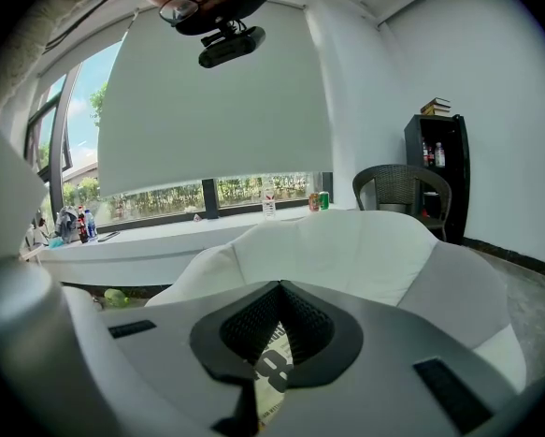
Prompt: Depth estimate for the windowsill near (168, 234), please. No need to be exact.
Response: 64 cm.

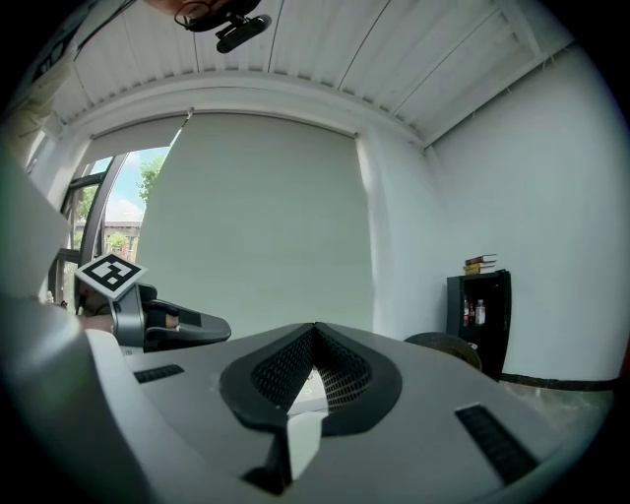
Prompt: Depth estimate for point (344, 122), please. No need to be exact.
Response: 121 cm.

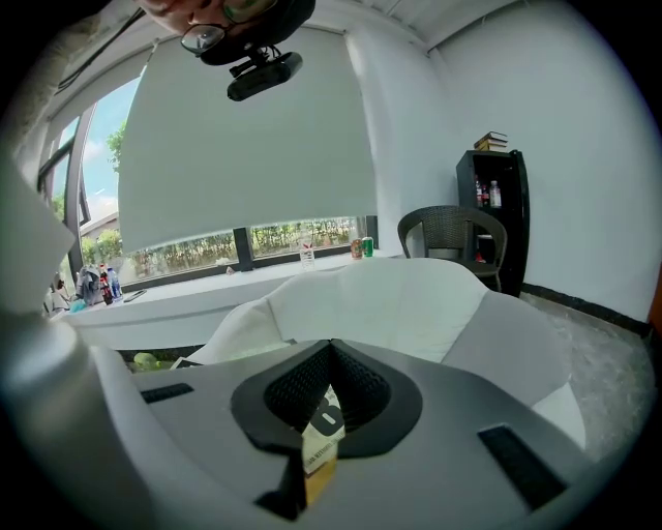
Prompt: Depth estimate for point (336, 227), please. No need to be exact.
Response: 113 cm.

